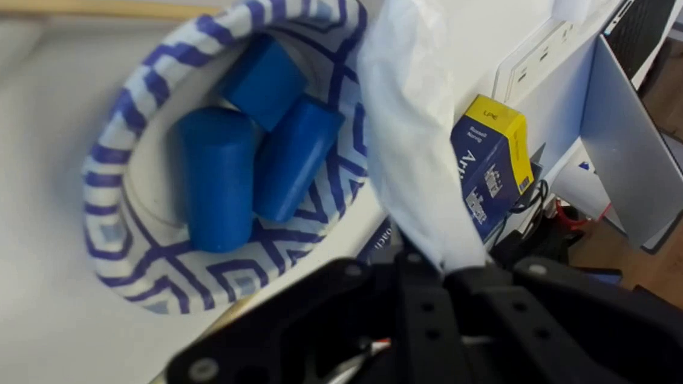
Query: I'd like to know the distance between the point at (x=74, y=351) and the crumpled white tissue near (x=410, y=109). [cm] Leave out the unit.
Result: 19.7
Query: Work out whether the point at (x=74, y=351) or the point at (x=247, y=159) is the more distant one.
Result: point at (x=74, y=351)
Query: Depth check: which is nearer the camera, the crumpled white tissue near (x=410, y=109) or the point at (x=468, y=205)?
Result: crumpled white tissue near (x=410, y=109)
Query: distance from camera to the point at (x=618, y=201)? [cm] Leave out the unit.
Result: 71.6
